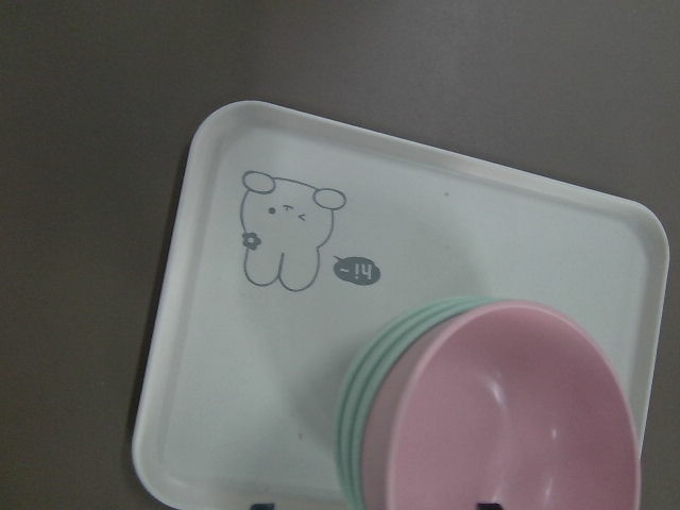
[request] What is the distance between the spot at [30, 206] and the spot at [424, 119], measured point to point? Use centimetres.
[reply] 22.6
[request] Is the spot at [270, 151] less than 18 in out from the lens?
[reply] yes
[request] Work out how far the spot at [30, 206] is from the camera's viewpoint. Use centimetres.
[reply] 25.6
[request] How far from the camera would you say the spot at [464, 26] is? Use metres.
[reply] 0.311
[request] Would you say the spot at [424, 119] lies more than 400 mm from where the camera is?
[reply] no
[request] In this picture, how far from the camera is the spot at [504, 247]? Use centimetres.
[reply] 31.2
